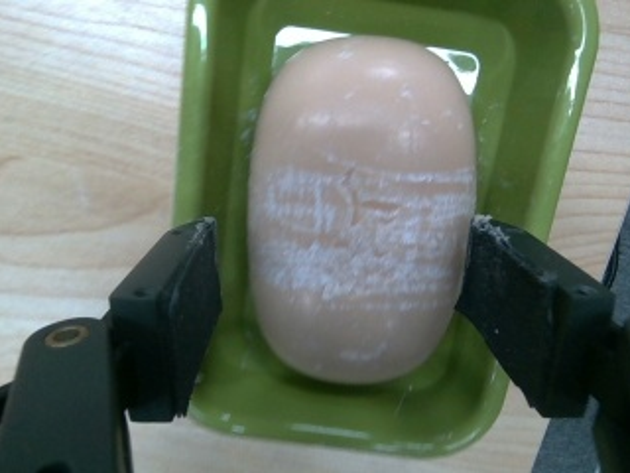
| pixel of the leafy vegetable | not in the image |
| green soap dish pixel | x=569, y=97 |
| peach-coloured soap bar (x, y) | x=361, y=148 |
